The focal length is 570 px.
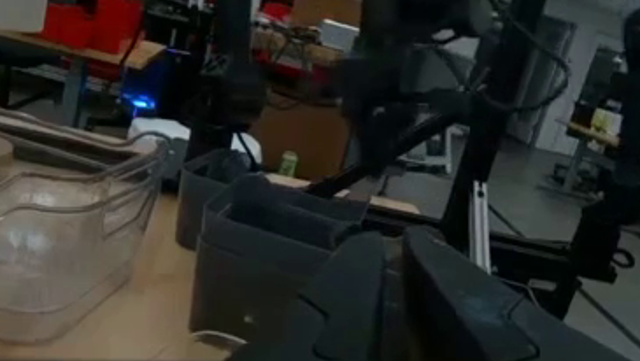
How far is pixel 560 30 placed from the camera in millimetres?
4840

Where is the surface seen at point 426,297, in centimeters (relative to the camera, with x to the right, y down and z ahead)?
(1.7, 1.8, 8.7)

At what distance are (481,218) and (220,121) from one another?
1.287 ft

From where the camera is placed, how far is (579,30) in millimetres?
4818

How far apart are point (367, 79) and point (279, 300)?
246 millimetres

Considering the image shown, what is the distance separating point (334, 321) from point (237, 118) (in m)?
0.647

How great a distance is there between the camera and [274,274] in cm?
43.7

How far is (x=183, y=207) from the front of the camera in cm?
60.6

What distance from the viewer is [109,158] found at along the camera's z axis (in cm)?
78.0

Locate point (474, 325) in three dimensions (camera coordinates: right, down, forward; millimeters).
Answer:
(19, 18, 70)

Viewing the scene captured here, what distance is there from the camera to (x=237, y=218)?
56.1 cm

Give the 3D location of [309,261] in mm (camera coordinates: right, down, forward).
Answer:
(-7, 61, 429)

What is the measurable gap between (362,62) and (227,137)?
0.748ft

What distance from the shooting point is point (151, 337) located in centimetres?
43.1

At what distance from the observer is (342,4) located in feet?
7.946

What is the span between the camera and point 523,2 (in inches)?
27.67
